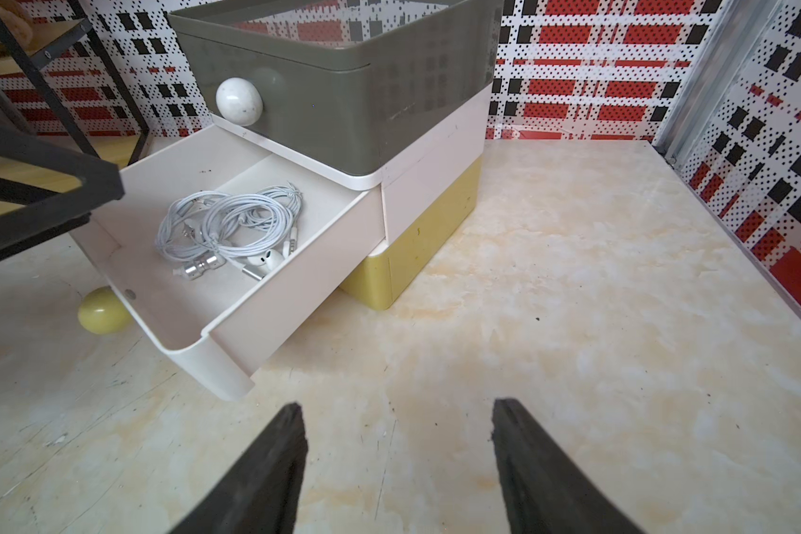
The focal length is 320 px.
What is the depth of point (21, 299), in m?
0.346
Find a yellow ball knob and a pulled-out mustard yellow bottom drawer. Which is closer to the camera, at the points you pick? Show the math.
Yellow ball knob: at (104, 315), depth: about 19.9 cm
Pulled-out mustard yellow bottom drawer: at (389, 270), depth: about 28.0 cm
Depths: 19.9 < 28.0
Closer to the camera: yellow ball knob
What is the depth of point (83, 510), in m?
0.217
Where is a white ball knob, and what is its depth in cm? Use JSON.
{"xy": [240, 106], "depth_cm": 21.3}
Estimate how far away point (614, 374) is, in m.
0.262
